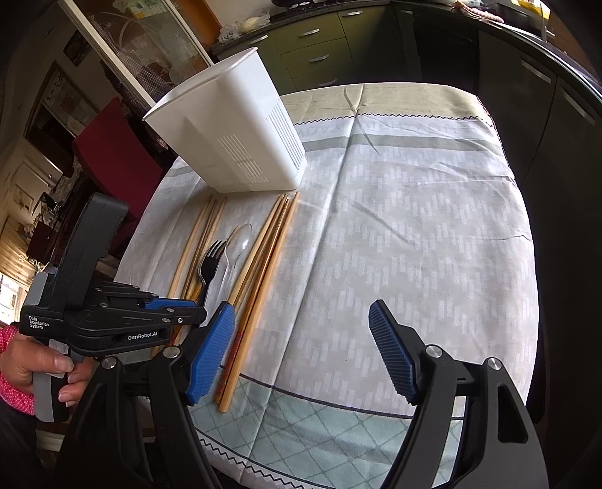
**how far apart the spot at (x=275, y=316) and the cloth-covered table @ (x=432, y=225)
I need it in cm.**
roughly 16.6 centimetres

**how far apart the spot at (x=237, y=98) and the spot at (x=389, y=141)
I need it in cm.**
roughly 18.6 centimetres

**how far apart the spot at (x=341, y=294) and the spot at (x=455, y=384)
I need it in cm.**
roughly 14.0 centimetres

**how far apart the spot at (x=266, y=429) and the spot at (x=223, y=329)
I need it in cm.**
roughly 13.3 centimetres

